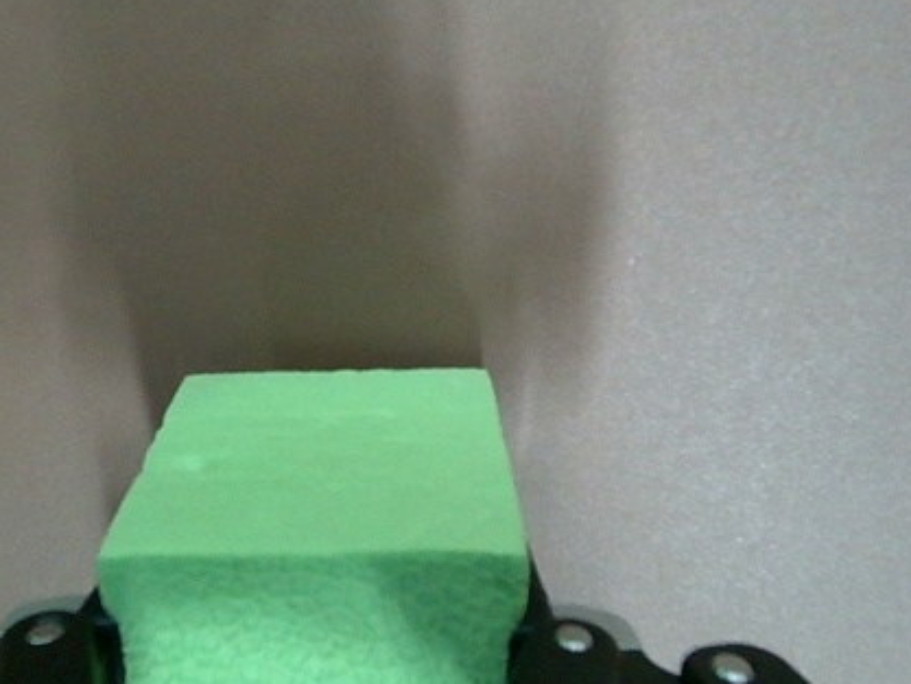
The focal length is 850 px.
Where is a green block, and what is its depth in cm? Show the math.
Position in the image: (315, 571)
Edges: (101, 574), (527, 574)
Size in pixels = 527 - 101 = 426 px
Real size ~ 5.7 cm
Distance = focal length * real size / size in pixels = 850 * 5.7 / 426 = 11.4 cm
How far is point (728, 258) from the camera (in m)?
0.157
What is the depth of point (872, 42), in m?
0.142
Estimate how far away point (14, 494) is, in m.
0.197
